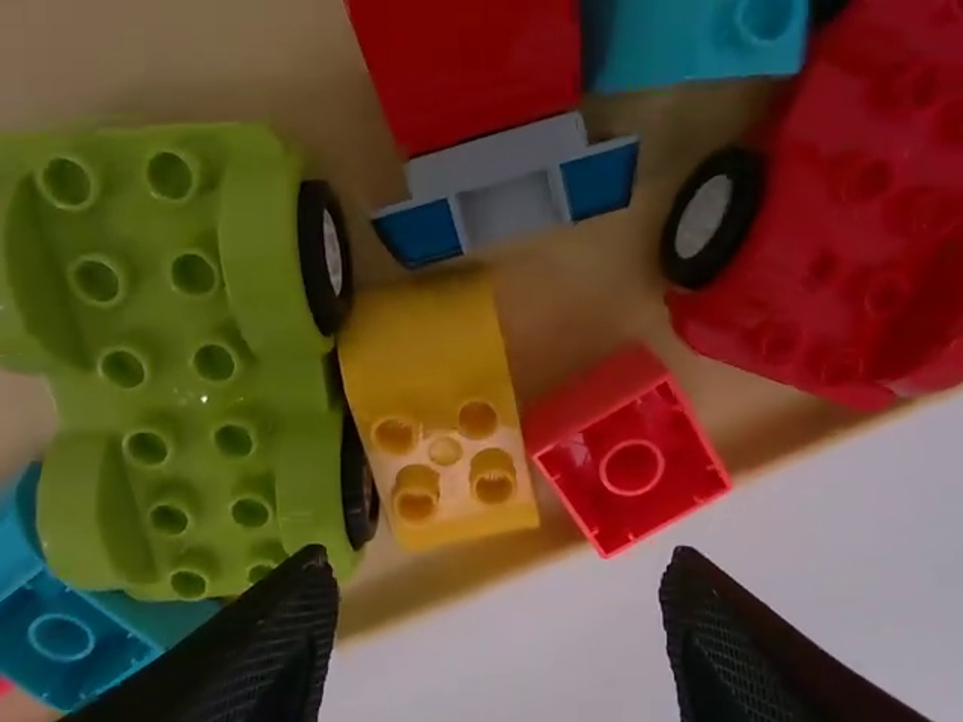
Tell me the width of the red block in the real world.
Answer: The red block has a width of 3.2 centimetres.
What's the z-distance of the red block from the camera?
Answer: The range from the camera to the red block is 12.6 centimetres.
